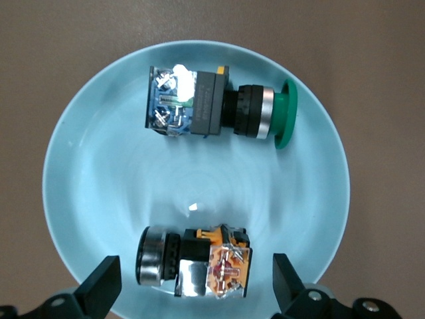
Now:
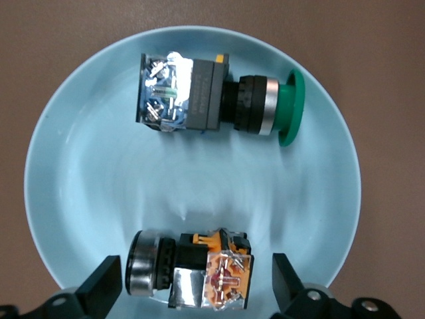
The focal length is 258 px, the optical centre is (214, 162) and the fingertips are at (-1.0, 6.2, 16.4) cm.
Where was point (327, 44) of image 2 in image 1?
[318, 54]
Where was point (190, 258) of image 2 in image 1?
[195, 251]
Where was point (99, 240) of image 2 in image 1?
[109, 235]
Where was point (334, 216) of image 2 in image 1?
[326, 212]
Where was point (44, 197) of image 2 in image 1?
[59, 196]
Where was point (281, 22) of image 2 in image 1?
[277, 34]
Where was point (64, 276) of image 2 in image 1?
[77, 267]
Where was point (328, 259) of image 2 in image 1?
[320, 252]
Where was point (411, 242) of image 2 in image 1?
[398, 236]
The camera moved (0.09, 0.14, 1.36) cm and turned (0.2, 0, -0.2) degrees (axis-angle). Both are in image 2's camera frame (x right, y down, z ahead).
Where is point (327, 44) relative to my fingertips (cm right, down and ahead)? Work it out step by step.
In image 1: (318, 54)
Lens distortion: small, but the point shifts too little to triangulate reliably
Depth by eye: about 14.6 cm
Right of the camera = (x - centre x) * depth / focal length = (327 - 214) * 14.6 / 258 = 6.4 cm
Down from the camera = (y - centre y) * depth / focal length = (44 - 162) * 14.6 / 258 = -6.7 cm
Offset = (right, down, depth) - fingertips = (6.4, -6.7, 14.6) - (-1.0, 6.2, 16.4) = (7.4, -12.9, -1.8) cm
Is that point where the fingertips would close? no
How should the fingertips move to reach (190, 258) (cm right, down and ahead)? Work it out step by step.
In image 1: (195, 251)
Lens distortion: small
Corrected for the turn = (195, 251) rotated by (-0.2, 0, 0.2) degrees = (195, 252)
Shift in y = 252 - 258 = -6 px, too small to triangulate
Depth by eye: about 14.0 cm
Right of the camera = (x - centre x) * depth / focal length = (190 - 214) * 14.0 / 258 = -1.3 cm
Down from the camera = (y - centre y) * depth / focal length = (258 - 162) * 14.0 / 258 = 5.2 cm
Offset = (right, down, depth) - fingertips = (-1.3, 5.2, 14.0) - (-1.0, 6.2, 16.4) = (-0.3, -1.0, -2.4) cm
Is that point where the fingertips would close? maybe
